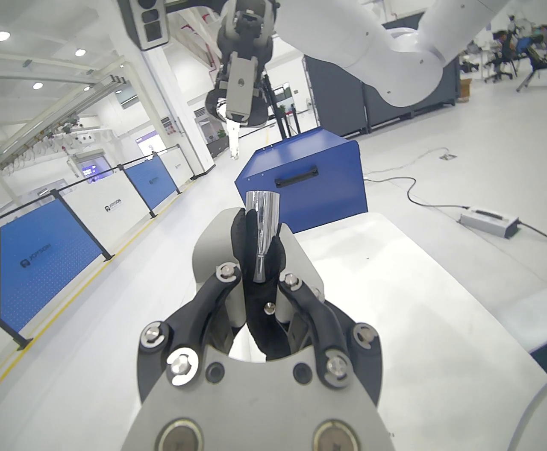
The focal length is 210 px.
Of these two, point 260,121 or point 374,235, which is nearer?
point 260,121

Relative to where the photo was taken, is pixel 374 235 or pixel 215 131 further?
pixel 215 131

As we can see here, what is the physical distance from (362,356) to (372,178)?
248.7 centimetres

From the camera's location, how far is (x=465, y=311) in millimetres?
301

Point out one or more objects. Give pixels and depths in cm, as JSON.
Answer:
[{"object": "blue cabinet", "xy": [308, 187], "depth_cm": 68.3}]

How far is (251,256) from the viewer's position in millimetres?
112

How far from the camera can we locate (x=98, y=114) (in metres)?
5.76

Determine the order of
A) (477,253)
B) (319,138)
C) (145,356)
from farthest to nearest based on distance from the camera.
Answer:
(477,253), (319,138), (145,356)

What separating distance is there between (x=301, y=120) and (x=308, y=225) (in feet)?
18.60

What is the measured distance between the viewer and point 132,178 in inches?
160.47

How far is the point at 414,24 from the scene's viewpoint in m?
2.75

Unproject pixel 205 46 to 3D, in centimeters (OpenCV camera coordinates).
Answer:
(-189.0, -617.2, 657.4)

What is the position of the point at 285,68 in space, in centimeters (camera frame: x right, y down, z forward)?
(64.4, -441.0, 544.4)

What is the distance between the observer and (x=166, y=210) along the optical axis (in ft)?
14.54

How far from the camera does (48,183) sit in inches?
181.75

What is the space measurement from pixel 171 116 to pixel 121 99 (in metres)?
1.75

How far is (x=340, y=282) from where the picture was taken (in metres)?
0.45

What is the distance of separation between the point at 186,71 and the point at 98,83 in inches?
107.85
